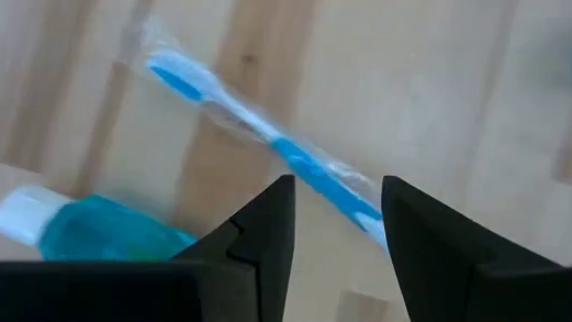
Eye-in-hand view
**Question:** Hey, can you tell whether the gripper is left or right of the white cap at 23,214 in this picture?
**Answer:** Right

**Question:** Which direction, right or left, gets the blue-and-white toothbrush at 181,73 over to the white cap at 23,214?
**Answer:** Left

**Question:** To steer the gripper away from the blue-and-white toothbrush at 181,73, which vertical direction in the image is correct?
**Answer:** Down

